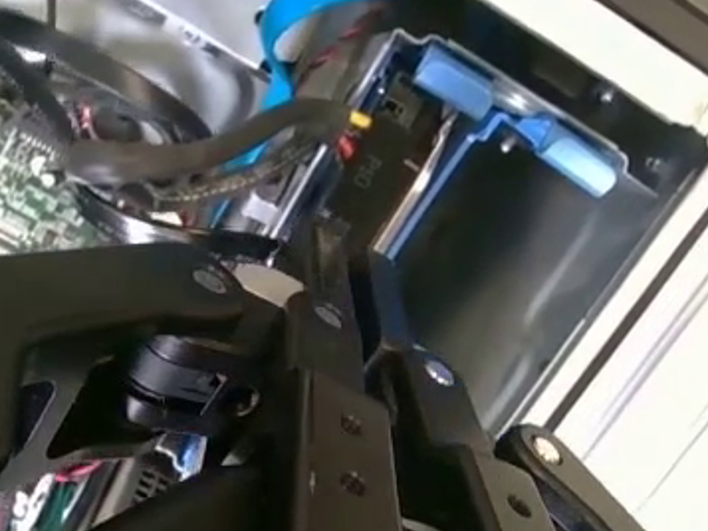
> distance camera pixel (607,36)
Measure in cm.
About 15.3 cm
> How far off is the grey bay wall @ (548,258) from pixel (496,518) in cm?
About 13.1 cm
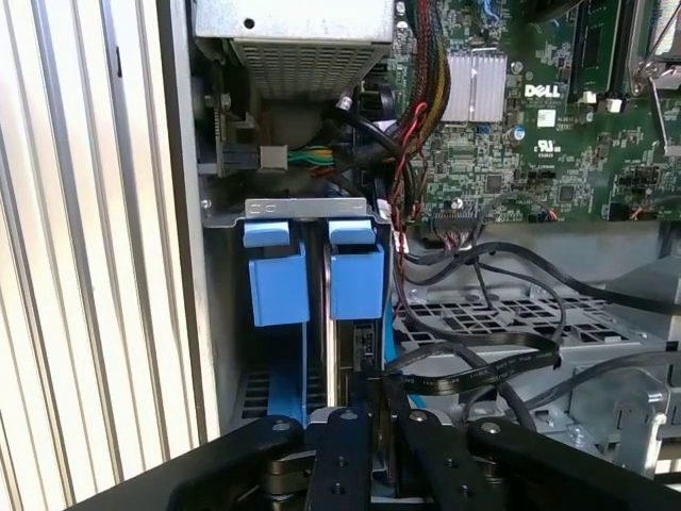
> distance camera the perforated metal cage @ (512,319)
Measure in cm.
About 29.0 cm
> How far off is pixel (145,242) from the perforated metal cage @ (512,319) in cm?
About 26.3 cm
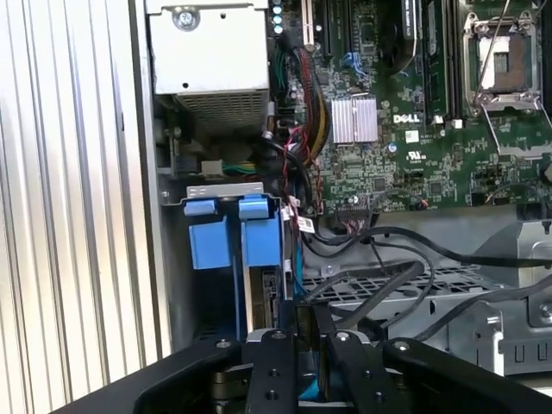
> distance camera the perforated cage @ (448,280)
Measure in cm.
About 30.4 cm
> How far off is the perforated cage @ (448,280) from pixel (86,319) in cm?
About 35.3 cm
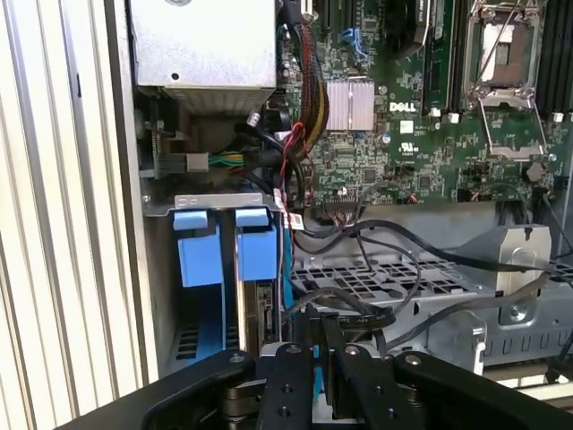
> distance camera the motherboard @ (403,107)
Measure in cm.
About 33.0 cm
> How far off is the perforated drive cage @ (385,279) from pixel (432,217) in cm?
About 10.1 cm
